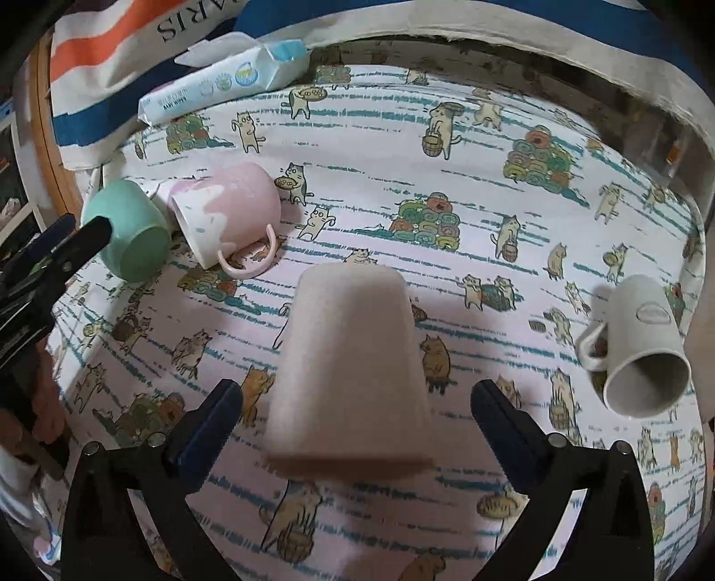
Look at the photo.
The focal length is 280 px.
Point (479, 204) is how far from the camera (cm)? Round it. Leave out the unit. 24
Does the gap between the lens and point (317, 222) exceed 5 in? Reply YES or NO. YES
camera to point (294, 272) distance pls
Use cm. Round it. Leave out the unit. 24
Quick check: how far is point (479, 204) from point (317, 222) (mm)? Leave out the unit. 176
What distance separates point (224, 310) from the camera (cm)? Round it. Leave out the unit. 21
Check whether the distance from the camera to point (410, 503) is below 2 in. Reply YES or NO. NO
